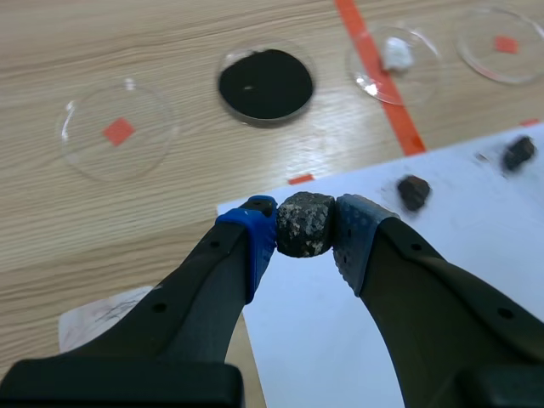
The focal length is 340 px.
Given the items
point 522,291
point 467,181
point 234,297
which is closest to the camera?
point 234,297

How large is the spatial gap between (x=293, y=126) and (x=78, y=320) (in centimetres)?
21.5

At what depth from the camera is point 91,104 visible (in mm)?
285

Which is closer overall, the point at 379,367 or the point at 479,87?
the point at 379,367

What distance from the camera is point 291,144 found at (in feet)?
0.922

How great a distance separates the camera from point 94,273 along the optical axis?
0.784 ft

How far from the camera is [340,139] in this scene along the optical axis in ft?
0.934

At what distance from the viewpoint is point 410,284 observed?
0.300 ft

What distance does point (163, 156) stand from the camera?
0.892 feet

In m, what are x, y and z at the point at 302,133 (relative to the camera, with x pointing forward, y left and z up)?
(0.285, -0.023, 0.066)

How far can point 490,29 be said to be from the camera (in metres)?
0.336

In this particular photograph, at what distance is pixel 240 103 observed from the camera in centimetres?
28.9

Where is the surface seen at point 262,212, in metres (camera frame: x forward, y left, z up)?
(0.125, 0.005, -0.001)

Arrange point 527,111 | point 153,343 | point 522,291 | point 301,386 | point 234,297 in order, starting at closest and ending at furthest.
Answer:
1. point 153,343
2. point 234,297
3. point 301,386
4. point 522,291
5. point 527,111

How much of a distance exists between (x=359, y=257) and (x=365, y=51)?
0.879 ft

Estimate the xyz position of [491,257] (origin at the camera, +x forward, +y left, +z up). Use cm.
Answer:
(25.5, -16.7, -3.7)

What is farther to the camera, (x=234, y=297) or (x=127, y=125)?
(x=127, y=125)

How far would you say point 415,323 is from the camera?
90 millimetres

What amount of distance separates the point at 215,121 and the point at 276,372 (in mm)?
202

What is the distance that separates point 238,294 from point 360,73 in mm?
267

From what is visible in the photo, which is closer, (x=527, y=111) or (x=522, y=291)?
(x=522, y=291)

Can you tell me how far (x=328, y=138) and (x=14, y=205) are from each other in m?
0.253

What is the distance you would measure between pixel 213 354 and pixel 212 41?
30.2cm
